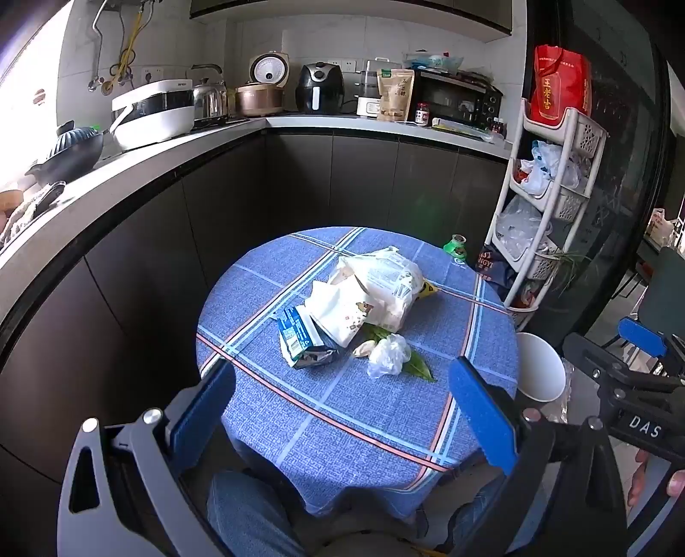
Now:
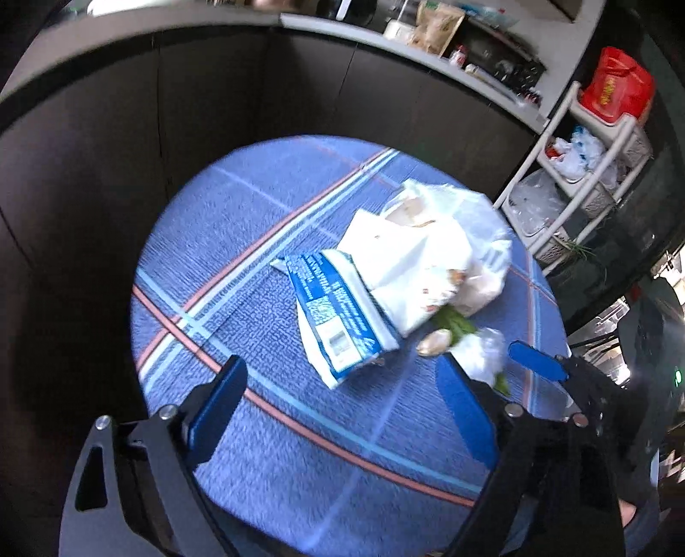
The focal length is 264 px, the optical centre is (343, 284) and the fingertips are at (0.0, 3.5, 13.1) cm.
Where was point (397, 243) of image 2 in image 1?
[326, 295]
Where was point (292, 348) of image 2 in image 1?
[280, 356]
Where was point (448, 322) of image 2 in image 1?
[375, 336]
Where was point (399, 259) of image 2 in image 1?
[328, 303]
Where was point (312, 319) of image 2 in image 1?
[285, 338]
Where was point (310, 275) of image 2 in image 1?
[286, 318]
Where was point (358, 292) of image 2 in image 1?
[308, 322]
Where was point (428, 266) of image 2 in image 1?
[344, 303]
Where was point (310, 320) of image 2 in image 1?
[284, 338]
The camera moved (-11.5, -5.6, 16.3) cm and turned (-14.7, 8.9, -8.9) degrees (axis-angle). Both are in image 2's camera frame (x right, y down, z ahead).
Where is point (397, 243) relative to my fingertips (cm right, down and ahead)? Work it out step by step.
In image 1: (326, 295)
Lens distortion: small
Corrected for the turn = (326, 295) rotated by (14.7, -8.9, 8.9) degrees = (287, 220)
Disparity in x = 287 − 397 = -110 px
Pixels from centre = 287 − 343 = -56 px
Depth = (focal length × move right − pixels from centre × move ahead) ÷ disparity = (264 × (-11.5) − (-56) × 16.3) ÷ (-110) = (-3036 − (-912.8)) ÷ (-110) = -2123.2 ÷ (-110) = 19.3 cm
Right of the camera ≈ 4.1 cm
Down from the camera ≈ -3.1 cm
From the fingertips = (right, down, depth) − fingertips = (4.1, -3.1, 19.3) − (0.0, 3.5, 13.1) = (4.1, -6.6, 6.2) cm
Between the fingers? no
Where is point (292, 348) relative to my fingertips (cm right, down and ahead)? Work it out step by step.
In image 1: (280, 356)
Lens distortion: small
Corrected for the turn = (280, 356) rotated by (14.7, -8.9, 8.9) degrees = (232, 275)
Disparity in y = 275 − 348 = -73 px
Pixels from centre = 275 − 284 = -9 px
Depth = (focal length × move down − pixels from centre × move ahead) ÷ disparity = (264 × (-5.6) − (-9) × 16.3) ÷ (-73) = (-1478.4 − (-146.7)) ÷ (-73) = -1331.7 ÷ (-73) = 18.2 cm
Right of the camera ≈ -3.6 cm
Down from the camera ≈ 4.6 cm
From the fingertips = (right, down, depth) − fingertips = (-3.6, 4.6, 18.2) − (0.0, 3.5, 13.1) = (-3.6, 1.1, 5.1) cm
Between the fingers? no
